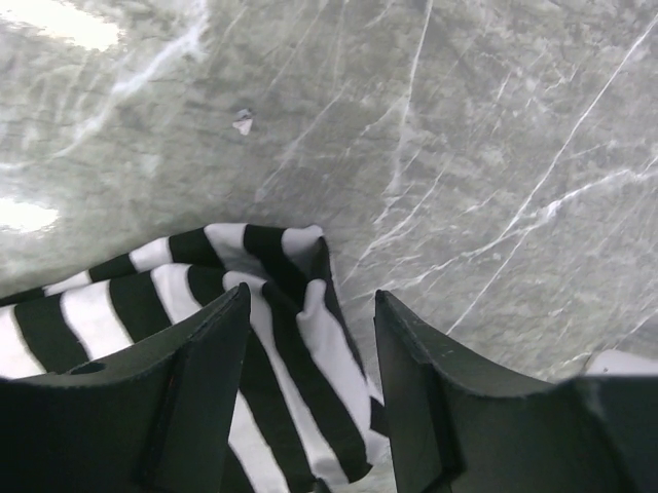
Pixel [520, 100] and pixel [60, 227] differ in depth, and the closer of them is pixel [60, 227].
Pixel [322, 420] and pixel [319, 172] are 0.13 metres apart.
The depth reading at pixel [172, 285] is 0.17 metres.
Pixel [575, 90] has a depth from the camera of 0.26 metres.
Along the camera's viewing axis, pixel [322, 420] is 0.21 metres out.
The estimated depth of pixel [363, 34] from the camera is 0.20 metres.
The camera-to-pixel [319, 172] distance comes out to 0.22 metres.
